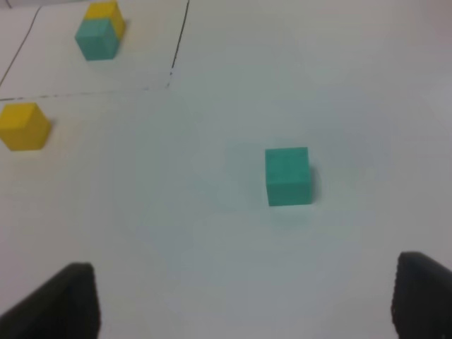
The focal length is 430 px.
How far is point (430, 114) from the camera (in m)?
0.466
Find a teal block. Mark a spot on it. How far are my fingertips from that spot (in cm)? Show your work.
Where the fingertips would meet: pixel (236, 277), depth: about 12.0 cm
Teal block: pixel (287, 176), depth: about 39.2 cm
Forward = object depth - fingertip depth = 39.2 - 12.0 = 27.2 cm
Right of the fingertips: about 5.2 cm
Down from the fingertips: about -2.4 cm
Straight-line distance = sqrt(forward^2 + right^2 + down^2) = sqrt(27.2^2 + 5.2^2 + (-2.4)^2) = 27.8 cm
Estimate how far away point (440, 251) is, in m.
0.368
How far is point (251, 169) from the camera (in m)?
0.451
